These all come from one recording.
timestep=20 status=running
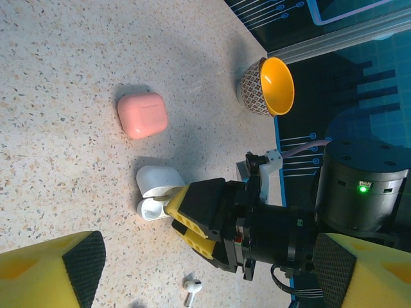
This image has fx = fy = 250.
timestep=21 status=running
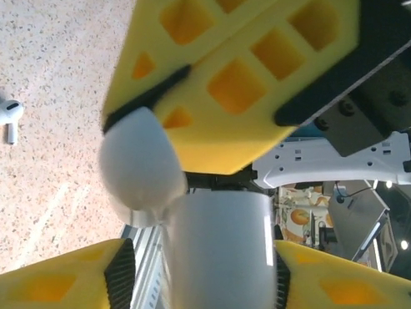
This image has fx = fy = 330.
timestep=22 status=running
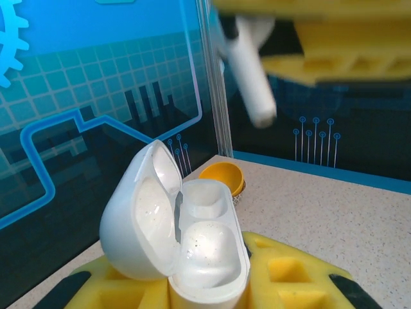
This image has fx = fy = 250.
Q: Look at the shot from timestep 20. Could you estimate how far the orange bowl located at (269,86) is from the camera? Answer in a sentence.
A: From where the picture was taken, the orange bowl located at (269,86) is about 52.6 centimeters away.
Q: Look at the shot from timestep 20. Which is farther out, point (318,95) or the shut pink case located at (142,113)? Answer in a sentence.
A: Looking at point (318,95) and the shut pink case located at (142,113), the one further back is point (318,95).
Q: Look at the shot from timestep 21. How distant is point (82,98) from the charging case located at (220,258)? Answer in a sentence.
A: The direct distance between the charging case located at (220,258) and point (82,98) works out to 28.7 centimeters.
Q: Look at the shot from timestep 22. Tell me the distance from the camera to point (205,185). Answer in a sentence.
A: By my estimate, point (205,185) is 10.1 centimeters from the camera.
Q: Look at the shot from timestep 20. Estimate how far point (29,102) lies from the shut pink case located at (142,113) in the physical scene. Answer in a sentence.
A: The straight-line distance between the shut pink case located at (142,113) and point (29,102) is 9.5 centimeters.
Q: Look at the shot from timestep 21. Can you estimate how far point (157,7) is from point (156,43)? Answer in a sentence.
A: The segment joining point (156,43) and point (157,7) has a length of 0.9 centimeters.
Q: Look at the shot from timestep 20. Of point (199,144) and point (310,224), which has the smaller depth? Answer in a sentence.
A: Comparing point (199,144) with point (310,224), the nearer to the camera is point (310,224).
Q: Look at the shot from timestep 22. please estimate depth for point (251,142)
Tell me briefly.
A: The range from the camera to point (251,142) is 85.0 centimeters.
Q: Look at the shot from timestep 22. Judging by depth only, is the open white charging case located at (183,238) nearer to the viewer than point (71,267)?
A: Yes.
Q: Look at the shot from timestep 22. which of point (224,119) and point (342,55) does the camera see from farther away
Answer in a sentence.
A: Of point (224,119) and point (342,55), the more remote from the camera is point (224,119).
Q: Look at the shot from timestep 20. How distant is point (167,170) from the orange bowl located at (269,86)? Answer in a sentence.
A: The distance separating the orange bowl located at (269,86) and point (167,170) is roughly 34.9 centimeters.
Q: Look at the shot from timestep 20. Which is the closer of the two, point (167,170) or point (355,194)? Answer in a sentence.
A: Weighing point (167,170) against point (355,194) for camera distance, the nearer is point (355,194).
